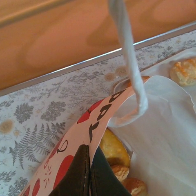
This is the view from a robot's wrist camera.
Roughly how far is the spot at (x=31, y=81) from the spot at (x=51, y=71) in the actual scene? 2.8 inches
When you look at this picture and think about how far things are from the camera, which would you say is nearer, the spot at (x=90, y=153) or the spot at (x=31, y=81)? The spot at (x=90, y=153)
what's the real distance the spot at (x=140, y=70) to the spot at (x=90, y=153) 16.0 inches
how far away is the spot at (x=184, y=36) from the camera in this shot 19.4 inches
